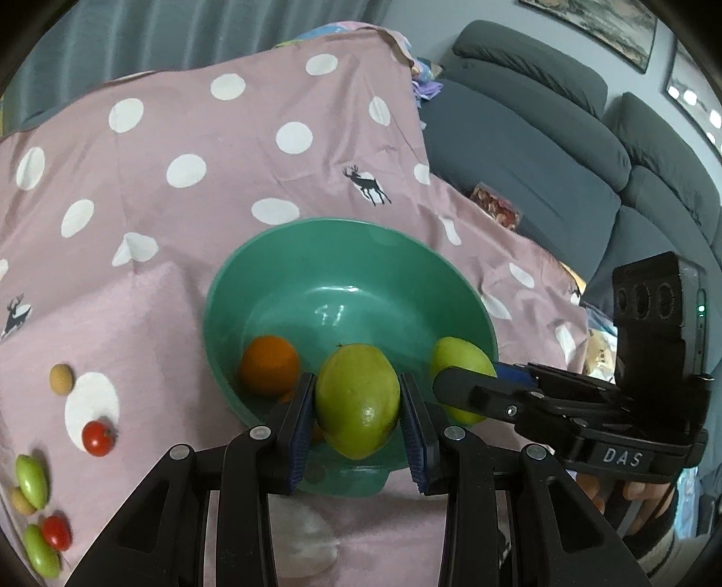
range to the orange seen at (x=268, y=365) (cm)	17.9
width (the green mango seen at (x=356, y=400)) (cm)	3.2
depth order the grey sofa seen at (x=541, y=149) vs the green bowl seen at (x=288, y=267) - farther	grey sofa
depth at the green mango seen at (x=356, y=400) (cm)	9.3
